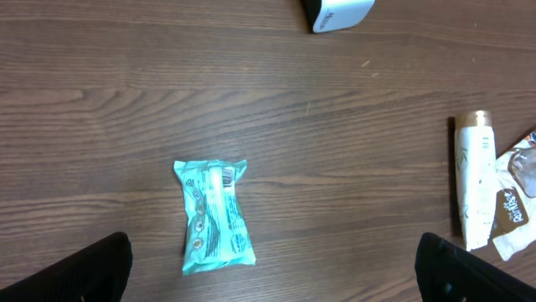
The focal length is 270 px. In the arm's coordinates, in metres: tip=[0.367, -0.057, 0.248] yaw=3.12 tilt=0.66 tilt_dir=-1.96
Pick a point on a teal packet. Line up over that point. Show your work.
Teal packet: pixel (219, 242)
Where the gripper would land: (215, 211)
Offset right in the picture ≈ 0.005 m
Offset up in the picture ≈ -0.035 m
Picture right, in the arm's axes = (cos(yaw), sin(yaw)) = (cos(3.12), sin(3.12)) = (-1.000, 0.022)
Picture up, in the arm's axes = (-sin(yaw), cos(yaw)) = (-0.022, -1.000)
Move = offset right * picture right + offset up * picture up = 0.005 * (-1.000, 0.022) + (-0.035) * (-0.022, -1.000) = (-0.004, 0.035) m
New position = tip + move = (0.367, -0.057) + (-0.004, 0.035) = (0.363, -0.022) m
Distance to move = sqrt((-0.004)^2 + 0.035^2) = 0.035 m
Lined up to begin with (within 0.02 m)? 0.035 >= 0.02, so no
